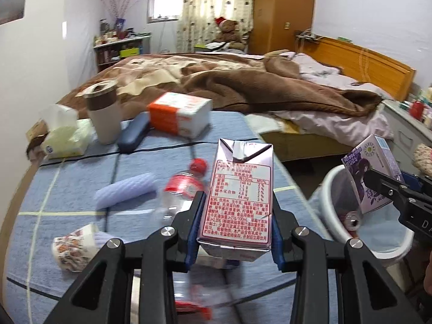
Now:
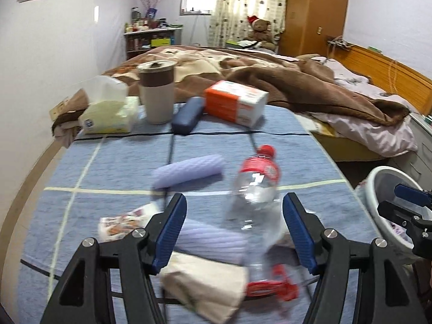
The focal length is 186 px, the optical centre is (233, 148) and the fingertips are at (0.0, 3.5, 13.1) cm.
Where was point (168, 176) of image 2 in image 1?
[105, 197]
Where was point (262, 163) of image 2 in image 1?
[183, 181]
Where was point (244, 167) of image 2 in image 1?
[167, 186]
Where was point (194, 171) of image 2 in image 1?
[127, 191]
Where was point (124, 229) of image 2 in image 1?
[69, 247]
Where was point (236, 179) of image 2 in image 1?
[166, 197]
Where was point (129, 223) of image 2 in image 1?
[71, 242]
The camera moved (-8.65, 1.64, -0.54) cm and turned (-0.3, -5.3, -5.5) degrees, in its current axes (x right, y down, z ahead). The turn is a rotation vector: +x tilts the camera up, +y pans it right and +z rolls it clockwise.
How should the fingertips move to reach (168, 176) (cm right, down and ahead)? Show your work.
In image 1: (105, 197)
Lens distortion: too large to triangulate
Depth by eye ~ 24.9 cm
Right of the camera ~ -9.2 cm
Down from the camera ~ 4.0 cm
Offset = (right, down, depth) - fingertips = (-9.2, 4.0, 24.9) - (0.0, 3.5, 13.1) = (-9.2, 0.5, 11.8) cm
Between the fingers? no
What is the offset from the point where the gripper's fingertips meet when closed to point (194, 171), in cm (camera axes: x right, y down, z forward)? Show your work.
In image 1: (127, 191)
Lens distortion: too large to triangulate
Depth by eye ~ 26.5 cm
Right of the camera ~ -5.7 cm
Down from the camera ~ 3.4 cm
Offset = (right, down, depth) - fingertips = (-5.7, 3.4, 26.5) - (0.0, 3.5, 13.1) = (-5.7, -0.1, 13.4) cm
Between the fingers? no
